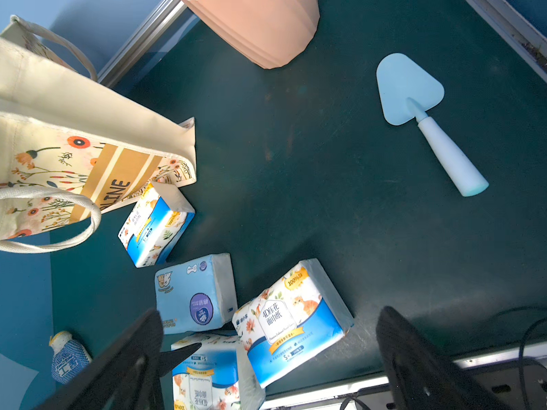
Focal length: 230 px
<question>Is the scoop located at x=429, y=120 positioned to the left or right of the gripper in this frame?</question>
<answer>right</answer>
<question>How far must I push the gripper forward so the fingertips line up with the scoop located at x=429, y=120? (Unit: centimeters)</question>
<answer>24</answer>
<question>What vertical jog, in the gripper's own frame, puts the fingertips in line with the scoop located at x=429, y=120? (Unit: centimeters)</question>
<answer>up 4</answer>
